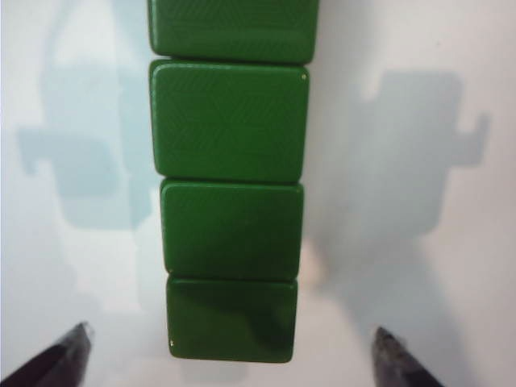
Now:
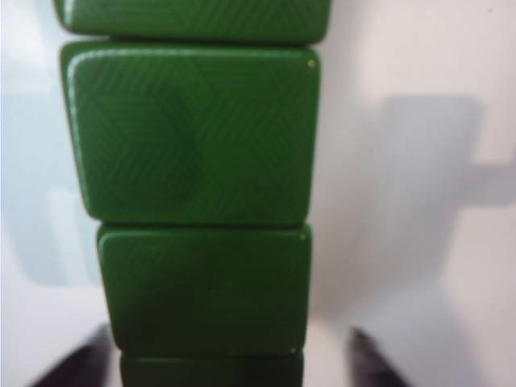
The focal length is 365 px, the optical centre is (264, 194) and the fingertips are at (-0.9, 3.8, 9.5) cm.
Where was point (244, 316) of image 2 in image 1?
[256, 249]
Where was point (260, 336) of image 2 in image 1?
[267, 265]
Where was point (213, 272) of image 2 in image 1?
[236, 214]
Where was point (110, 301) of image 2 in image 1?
[165, 234]
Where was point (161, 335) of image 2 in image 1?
[198, 261]
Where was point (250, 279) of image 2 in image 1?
[261, 220]
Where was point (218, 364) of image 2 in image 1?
[237, 286]
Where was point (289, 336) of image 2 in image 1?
[287, 266]
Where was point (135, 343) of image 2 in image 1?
[179, 267]
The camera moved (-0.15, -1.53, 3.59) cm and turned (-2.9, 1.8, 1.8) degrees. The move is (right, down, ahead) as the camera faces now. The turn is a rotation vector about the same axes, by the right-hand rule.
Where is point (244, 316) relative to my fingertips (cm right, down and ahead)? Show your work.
Same point in image 1: (256, 249)
Lens distortion: small
Without the rotation = (256, 249) rotated by (2.9, -1.8, -1.8) degrees = (246, 231)
Shift in y = 231 - 316 = -85 px
Pixels from centre = 231 - 194 = 37 px
Depth = (focal length * move down - pixels from centre * move ahead) / shift = (365 * (-1.53) - 37 * 3.59) / (-85) = (-558.45 - 132.83) / (-85) = -691.28 / (-85) = 8.1 cm
Right of the camera = (x - centre x) * depth / focal length = (244 - 264) * 8.1 / 365 = -0.4 cm
Down from the camera = (y - centre y) * depth / focal length = (316 - 194) * 8.1 / 365 = 2.7 cm
Offset = (right, down, depth) - fingertips = (-0.4, 2.7, 8.1) - (-0.9, 3.8, 9.5) = (0.5, -1.1, -1.4) cm
If I closed now, would that point be between the fingertips? maybe
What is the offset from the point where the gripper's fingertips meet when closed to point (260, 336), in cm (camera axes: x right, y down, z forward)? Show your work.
Same point in image 1: (267, 265)
Lens distortion: small
Without the rotation = (267, 265) rotated by (2.9, -1.8, -1.8) degrees = (257, 246)
Shift in y = 246 - 336 = -90 px
Pixels from centre = 246 - 194 = 52 px
Depth = (focal length * move down - pixels from centre * move ahead) / shift = (365 * (-1.53) - 52 * 3.59) / (-90) = (-558.45 - 186.68) / (-90) = -745.13 / (-90) = 8.3 cm
Right of the camera = (x - centre x) * depth / focal length = (260 - 264) * 8.3 / 365 = -0.1 cm
Down from the camera = (y - centre y) * depth / focal length = (336 - 194) * 8.3 / 365 = 3.2 cm
Offset = (right, down, depth) - fingertips = (-0.1, 3.2, 8.3) - (-0.9, 3.8, 9.5) = (0.8, -0.6, -1.2) cm
If I closed now, would that point be between the fingertips? maybe
